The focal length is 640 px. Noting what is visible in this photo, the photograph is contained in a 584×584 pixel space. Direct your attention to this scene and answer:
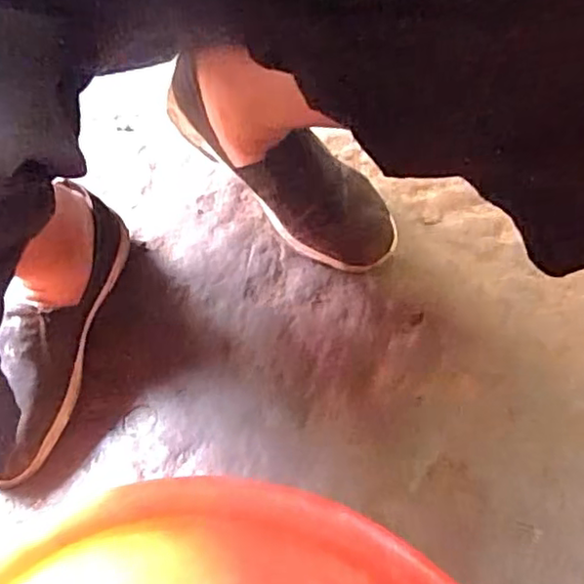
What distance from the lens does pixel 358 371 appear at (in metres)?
0.570

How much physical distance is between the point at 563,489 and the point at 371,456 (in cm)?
14.7

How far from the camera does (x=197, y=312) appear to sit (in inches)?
23.99

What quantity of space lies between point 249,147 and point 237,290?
133mm

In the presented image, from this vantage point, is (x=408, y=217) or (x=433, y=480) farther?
(x=408, y=217)

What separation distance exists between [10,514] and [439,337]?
401mm

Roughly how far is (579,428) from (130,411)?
14.71 inches

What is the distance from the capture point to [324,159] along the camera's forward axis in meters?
0.648

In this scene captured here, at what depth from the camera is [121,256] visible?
24.27 inches

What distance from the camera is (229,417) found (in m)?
0.541

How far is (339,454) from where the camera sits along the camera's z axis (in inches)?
20.38

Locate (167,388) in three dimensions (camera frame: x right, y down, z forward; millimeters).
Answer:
(-112, 87, 561)

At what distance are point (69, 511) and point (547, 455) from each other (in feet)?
1.265

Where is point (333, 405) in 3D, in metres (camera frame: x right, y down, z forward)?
(0.035, 0.099, 0.550)

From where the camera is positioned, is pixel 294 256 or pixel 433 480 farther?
pixel 294 256

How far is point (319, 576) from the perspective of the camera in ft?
1.285

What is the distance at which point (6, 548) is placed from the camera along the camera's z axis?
1.551 feet

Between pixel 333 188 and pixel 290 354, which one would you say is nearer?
pixel 290 354

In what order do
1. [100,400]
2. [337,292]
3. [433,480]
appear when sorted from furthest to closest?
[337,292]
[100,400]
[433,480]

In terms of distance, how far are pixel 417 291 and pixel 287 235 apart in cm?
14.0

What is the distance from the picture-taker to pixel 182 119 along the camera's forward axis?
2.182 ft

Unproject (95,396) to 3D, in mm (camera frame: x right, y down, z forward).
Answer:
(-179, 96, 560)

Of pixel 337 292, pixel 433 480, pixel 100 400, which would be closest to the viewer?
pixel 433 480
